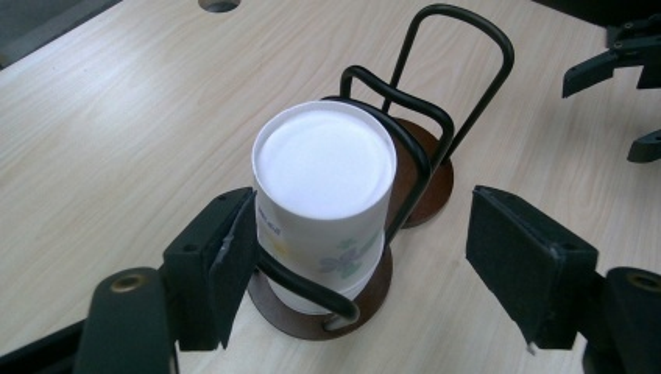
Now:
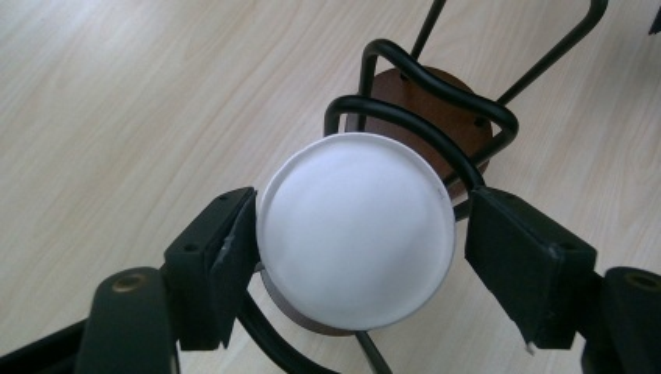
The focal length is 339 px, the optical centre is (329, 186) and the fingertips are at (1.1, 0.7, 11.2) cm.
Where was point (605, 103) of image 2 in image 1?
[546, 154]
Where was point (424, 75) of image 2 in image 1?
[388, 88]
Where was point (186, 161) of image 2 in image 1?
[188, 181]
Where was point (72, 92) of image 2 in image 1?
[99, 123]
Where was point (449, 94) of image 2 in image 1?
[405, 100]
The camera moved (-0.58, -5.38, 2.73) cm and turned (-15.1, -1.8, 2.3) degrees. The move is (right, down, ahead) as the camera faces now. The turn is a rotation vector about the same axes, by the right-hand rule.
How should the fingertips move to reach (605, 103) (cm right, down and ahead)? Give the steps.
Match in image 1: (546, 154)
Lens distortion: small
Without the rotation = (546, 154) rotated by (15.1, 1.8, -2.3) degrees = (573, 47)
Parallax in y = 47 - 103 = -56 px
Pixels from centre = 47 - 186 = -139 px
Depth = (focal length × move down - pixels from centre × move ahead) / parallax = (339 × (-5.38) - (-139) × 2.73) / (-56) = (-1823.82 - (-379.47)) / (-56) = -1444.35 / (-56) = 25.8 cm
Right of the camera ≈ 21.4 cm
Down from the camera ≈ -6.4 cm
From the fingertips = (right, down, depth) - fingertips = (21.4, -6.4, 25.8) - (1.1, 0.7, 11.2) = (20.3, -7.1, 14.6) cm
Would closing now pinch that exact spot? no
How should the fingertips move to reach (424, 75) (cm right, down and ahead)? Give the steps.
Match in image 1: (388, 88)
Lens distortion: small
Without the rotation = (388, 88) rotated by (15.1, 1.8, -2.3) degrees = (401, -24)
Parallax in y = -24 - 75 = -99 px
Pixels from centre = -24 - 186 = -210 px
Depth = (focal length × move down - pixels from centre × move ahead) / parallax = (339 × (-5.38) - (-210) × 2.73) / (-99) = (-1823.82 - (-573.3)) / (-99) = -1250.52 / (-99) = 12.6 cm
Right of the camera = (x - centre x) × depth / focal length = (424 - 329) × 12.6 / 339 = 3.5 cm
Down from the camera = (y - centre y) × depth / focal length = (75 - 186) × 12.6 / 339 = -4.1 cm
From the fingertips = (right, down, depth) - fingertips = (3.5, -4.1, 12.6) - (1.1, 0.7, 11.2) = (2.4, -4.8, 1.4) cm
Would closing now pinch that exact spot? no
